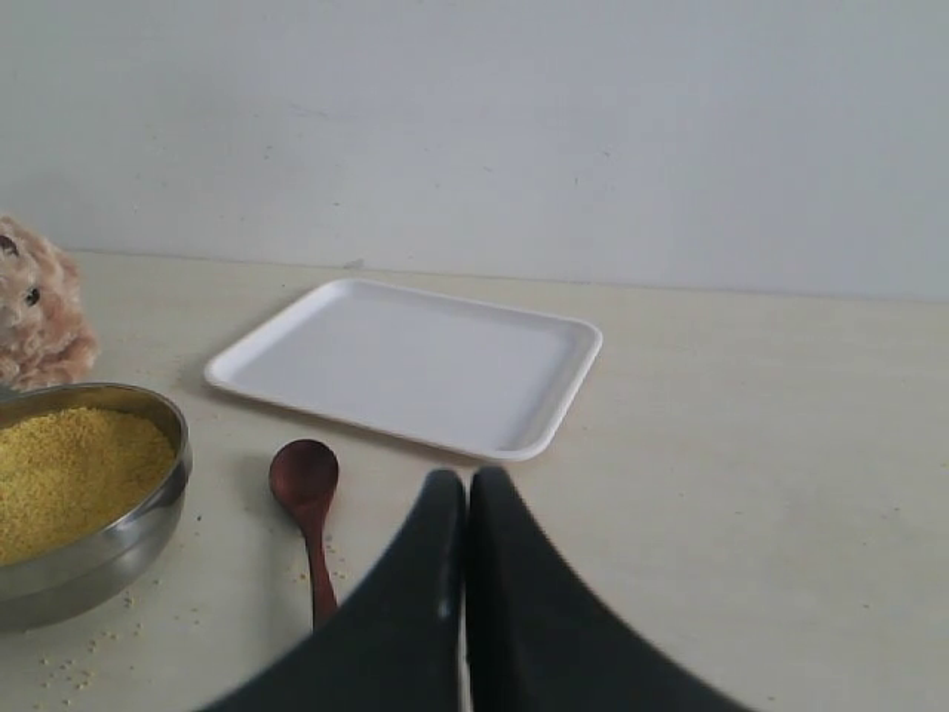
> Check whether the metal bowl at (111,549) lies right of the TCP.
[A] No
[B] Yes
[A]
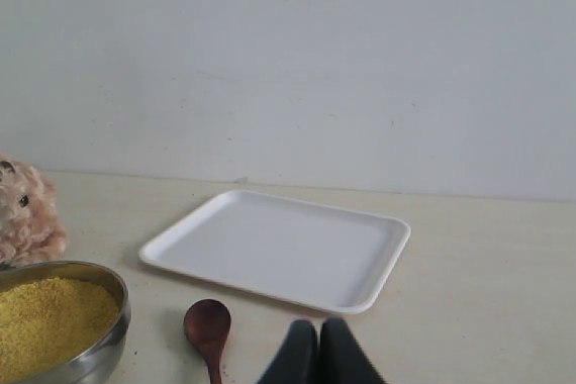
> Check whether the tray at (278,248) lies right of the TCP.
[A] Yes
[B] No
[B]
